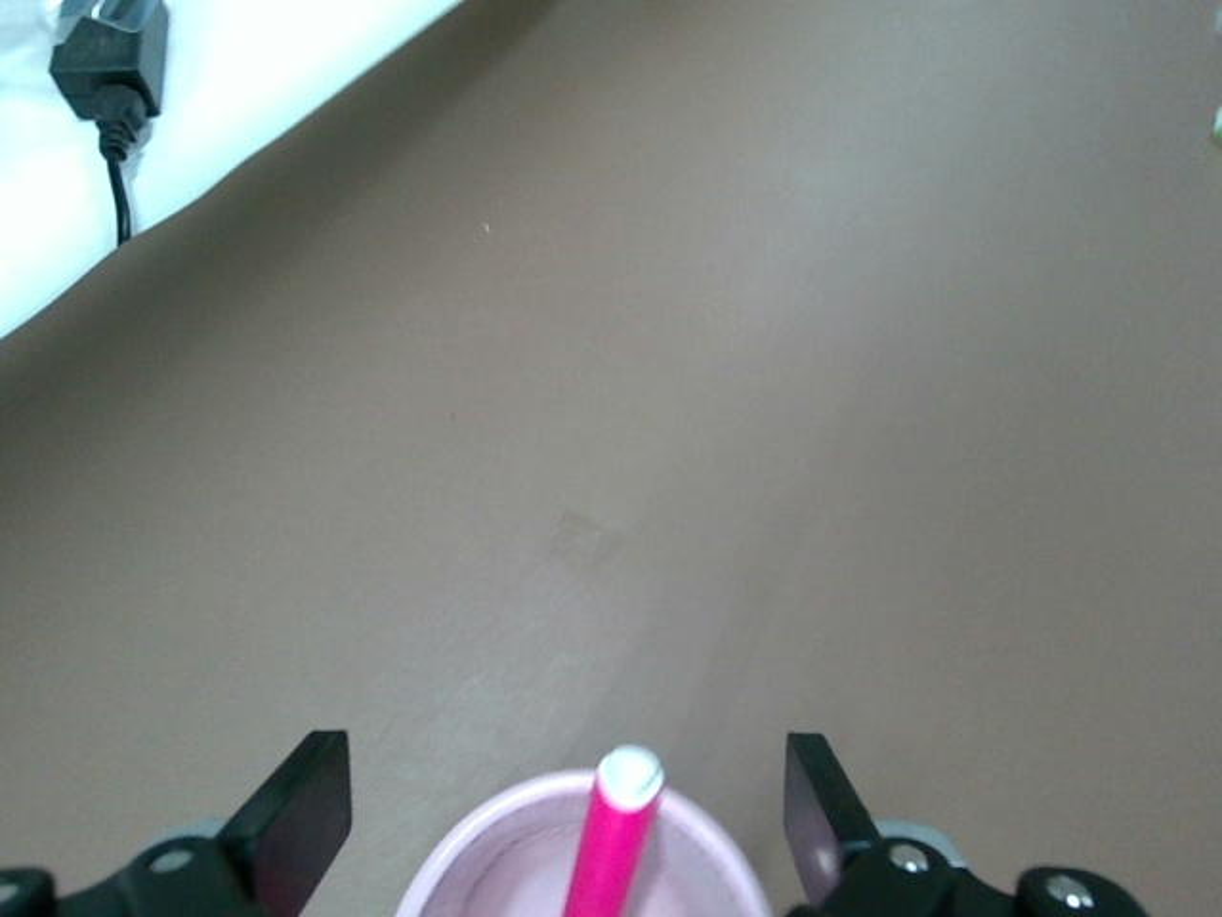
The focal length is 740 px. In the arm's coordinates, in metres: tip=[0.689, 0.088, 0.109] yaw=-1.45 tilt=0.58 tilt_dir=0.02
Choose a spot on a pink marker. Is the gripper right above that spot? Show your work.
Pink marker: pixel (615, 849)
Where the gripper would land: (570, 759)
Error right in the picture ≈ 0.011 m
Error up in the picture ≈ -0.020 m
Picture right, in the arm's axes = (cos(yaw), sin(yaw)) = (cos(-1.45), sin(-1.45)) = (0.121, -0.993)
Picture up, in the arm's axes = (-sin(yaw), cos(yaw)) = (0.993, 0.121)
Move = error right × picture right + error up × picture up = 0.011 × (0.121, -0.993) + (-0.020) × (0.993, 0.121) = (-0.019, -0.013) m
Goal = tip + move = (0.689, 0.088) + (-0.019, -0.013) = (0.670, 0.075) m
Length of the move = √((-0.019)² + (-0.013)²) = 0.023 m
Lined up (within 0.02 m)? 0.023 ≥ 0.02, so no
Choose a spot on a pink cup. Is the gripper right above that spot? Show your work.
Pink cup: pixel (489, 858)
Where the gripper would land: (570, 759)
Error right in the picture ≈ -0.022 m
Error up in the picture ≈ -0.022 m
Picture right, in the arm's axes = (cos(yaw), sin(yaw)) = (cos(-1.45), sin(-1.45)) = (0.121, -0.993)
Picture up, in the arm's axes = (-sin(yaw), cos(yaw)) = (0.993, 0.121)
Move = error right × picture right + error up × picture up = -0.022 × (0.121, -0.993) + (-0.022) × (0.993, 0.121) = (-0.025, 0.019) m
Goal = tip + move = (0.689, 0.088) + (-0.025, 0.019) = (0.664, 0.107) m
Length of the move = √((-0.025)² + 0.019²) = 0.031 m
Lined up (within 0.02 m)? 0.031 ≥ 0.02, so no
